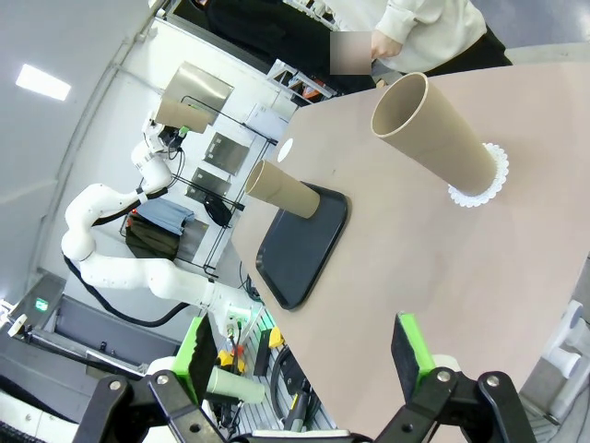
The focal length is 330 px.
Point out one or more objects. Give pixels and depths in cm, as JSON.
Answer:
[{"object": "tray", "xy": [300, 245], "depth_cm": 75.3}]

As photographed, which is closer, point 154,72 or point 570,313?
point 570,313

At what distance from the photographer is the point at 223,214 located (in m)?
4.552

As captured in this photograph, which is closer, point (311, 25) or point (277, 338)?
point (277, 338)

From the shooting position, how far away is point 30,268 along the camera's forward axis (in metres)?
3.524

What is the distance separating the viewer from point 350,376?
448 mm

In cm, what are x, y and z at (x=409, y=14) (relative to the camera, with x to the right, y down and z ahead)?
(25.9, -49.6, 62.0)

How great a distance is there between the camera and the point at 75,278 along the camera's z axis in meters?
3.878

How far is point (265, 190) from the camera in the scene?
69.5cm

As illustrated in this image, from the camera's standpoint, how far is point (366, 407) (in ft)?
1.297

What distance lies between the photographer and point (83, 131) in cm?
351.5

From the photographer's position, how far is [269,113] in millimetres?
4215

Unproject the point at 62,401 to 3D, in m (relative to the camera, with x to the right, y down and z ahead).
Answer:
(-2.390, 1.737, 2.489)

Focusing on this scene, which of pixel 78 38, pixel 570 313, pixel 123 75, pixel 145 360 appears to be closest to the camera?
pixel 570 313

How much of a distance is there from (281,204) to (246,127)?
3.998 meters

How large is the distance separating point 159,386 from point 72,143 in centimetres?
447.5

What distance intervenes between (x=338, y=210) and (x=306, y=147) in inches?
15.47

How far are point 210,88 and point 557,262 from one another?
4.610 meters
